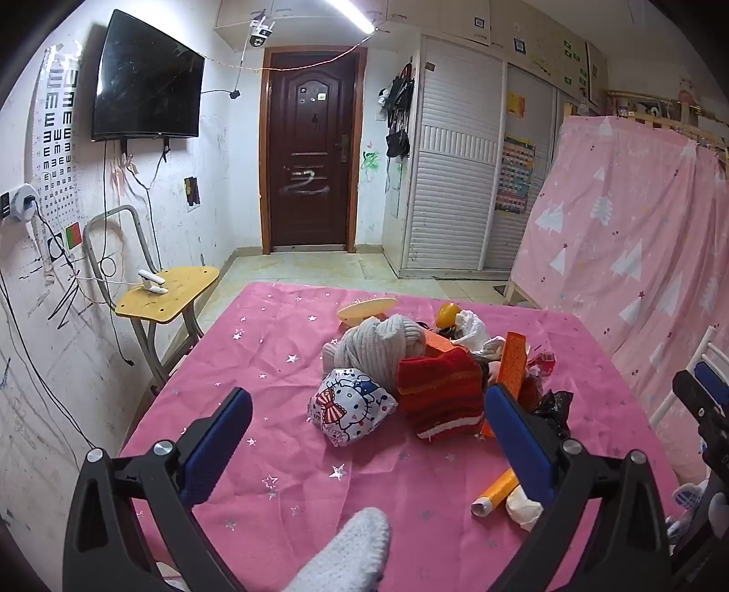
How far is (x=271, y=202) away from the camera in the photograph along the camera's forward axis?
2415mm

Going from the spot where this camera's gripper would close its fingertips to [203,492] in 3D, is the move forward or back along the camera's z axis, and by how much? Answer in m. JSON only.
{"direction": "back", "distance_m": 0.070}

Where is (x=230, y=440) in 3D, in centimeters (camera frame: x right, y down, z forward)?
(-4.9, 4.7, 8.5)

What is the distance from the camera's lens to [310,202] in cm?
249.2

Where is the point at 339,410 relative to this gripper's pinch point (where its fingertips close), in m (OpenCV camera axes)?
(-0.021, 0.044, 0.079)

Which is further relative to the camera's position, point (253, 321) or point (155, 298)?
point (155, 298)

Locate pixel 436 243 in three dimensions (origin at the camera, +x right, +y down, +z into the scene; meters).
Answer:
(0.575, -0.542, 2.185)

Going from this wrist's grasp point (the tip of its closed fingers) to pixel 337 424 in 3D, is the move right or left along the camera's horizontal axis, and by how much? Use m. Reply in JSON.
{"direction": "left", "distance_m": 0.022}

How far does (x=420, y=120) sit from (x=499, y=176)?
2.629 ft

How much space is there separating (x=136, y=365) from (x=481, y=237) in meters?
2.515

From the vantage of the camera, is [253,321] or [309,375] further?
[253,321]

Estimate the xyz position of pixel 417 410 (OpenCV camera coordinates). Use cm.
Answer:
(4.2, 8.3, 21.8)

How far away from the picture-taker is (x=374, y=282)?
7.303 ft

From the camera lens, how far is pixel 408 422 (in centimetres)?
23.4

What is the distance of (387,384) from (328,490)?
104 mm

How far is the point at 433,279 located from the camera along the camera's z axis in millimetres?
2339

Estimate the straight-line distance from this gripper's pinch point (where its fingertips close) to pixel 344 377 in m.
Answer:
0.103

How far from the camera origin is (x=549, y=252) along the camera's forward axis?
56.66 inches

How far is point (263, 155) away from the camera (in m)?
2.121

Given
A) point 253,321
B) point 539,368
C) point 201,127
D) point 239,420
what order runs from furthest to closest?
1. point 201,127
2. point 253,321
3. point 539,368
4. point 239,420

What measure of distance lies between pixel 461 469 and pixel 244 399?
18.2 cm

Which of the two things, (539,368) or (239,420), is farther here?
(539,368)

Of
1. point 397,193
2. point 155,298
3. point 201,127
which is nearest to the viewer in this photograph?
point 155,298

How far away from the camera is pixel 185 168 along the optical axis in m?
1.306

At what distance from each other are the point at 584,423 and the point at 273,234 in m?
2.769

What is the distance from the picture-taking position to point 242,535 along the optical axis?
0.425ft

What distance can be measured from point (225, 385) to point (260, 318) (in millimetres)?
123
